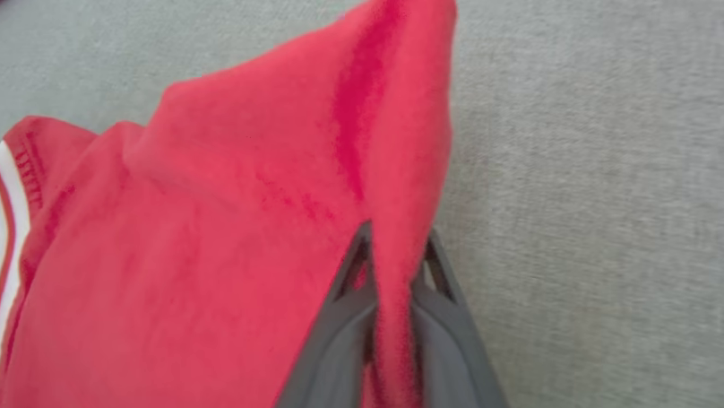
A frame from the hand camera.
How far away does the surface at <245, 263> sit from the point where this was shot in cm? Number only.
14.6
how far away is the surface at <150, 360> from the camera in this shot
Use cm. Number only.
15.0
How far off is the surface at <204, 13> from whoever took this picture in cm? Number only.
24.9
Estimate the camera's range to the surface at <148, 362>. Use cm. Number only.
15.0
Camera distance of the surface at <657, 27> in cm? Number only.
15.8
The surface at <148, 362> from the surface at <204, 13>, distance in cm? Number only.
18.7
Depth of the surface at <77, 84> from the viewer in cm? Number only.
25.8
